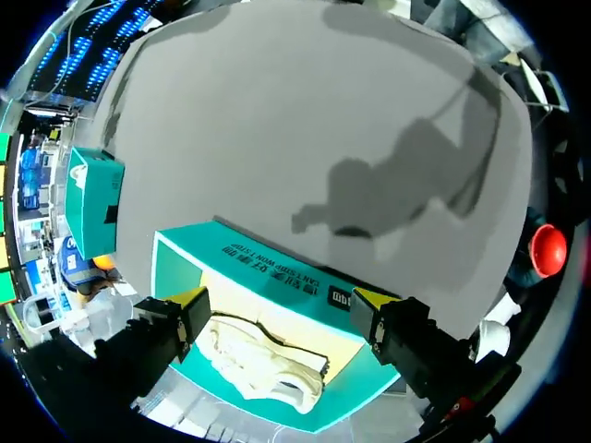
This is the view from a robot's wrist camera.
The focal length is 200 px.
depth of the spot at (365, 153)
275 mm
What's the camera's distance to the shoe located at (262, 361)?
272 mm
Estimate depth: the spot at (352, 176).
284 mm
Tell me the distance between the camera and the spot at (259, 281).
212 mm
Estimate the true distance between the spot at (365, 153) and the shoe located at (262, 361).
385 mm
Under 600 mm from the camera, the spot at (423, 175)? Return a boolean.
True
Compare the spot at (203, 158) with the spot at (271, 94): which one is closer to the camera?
The spot at (271, 94)
